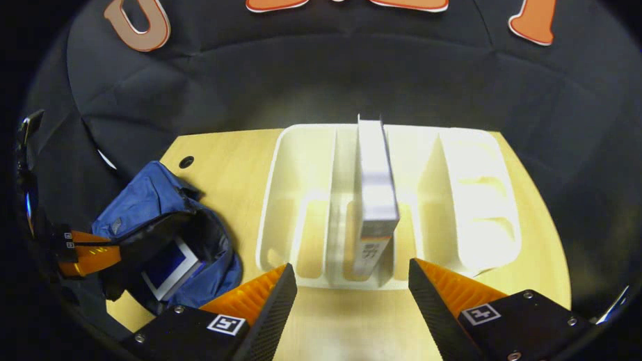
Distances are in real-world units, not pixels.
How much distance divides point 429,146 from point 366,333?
0.365m

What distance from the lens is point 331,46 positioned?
14.68 inches

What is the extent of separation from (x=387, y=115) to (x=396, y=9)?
1.032ft

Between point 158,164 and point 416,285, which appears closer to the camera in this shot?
point 416,285

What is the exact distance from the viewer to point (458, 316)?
0.213 ft

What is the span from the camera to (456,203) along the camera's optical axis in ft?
0.815

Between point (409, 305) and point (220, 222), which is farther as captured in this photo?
point (220, 222)

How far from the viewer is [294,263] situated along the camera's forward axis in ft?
1.217

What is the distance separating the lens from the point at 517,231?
204mm

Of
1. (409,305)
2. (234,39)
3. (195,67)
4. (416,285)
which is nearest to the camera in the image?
(416,285)

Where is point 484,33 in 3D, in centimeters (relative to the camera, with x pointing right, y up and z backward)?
(33.1, 34.5, -26.0)

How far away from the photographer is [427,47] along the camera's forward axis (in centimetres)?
33.7

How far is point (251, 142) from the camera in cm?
62.2

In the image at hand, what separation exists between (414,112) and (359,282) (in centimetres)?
47.0

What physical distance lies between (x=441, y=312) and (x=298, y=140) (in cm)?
33.1

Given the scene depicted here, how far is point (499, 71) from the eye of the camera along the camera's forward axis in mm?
332

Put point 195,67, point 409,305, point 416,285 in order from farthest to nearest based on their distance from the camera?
point 195,67 → point 409,305 → point 416,285

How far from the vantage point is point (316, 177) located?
432 millimetres

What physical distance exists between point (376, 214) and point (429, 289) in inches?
2.92

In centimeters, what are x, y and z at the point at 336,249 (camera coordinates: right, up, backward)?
(2.5, -13.9, -37.5)

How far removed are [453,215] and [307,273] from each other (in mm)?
261

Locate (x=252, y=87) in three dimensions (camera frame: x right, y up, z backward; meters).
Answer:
(-0.175, 0.260, -0.488)
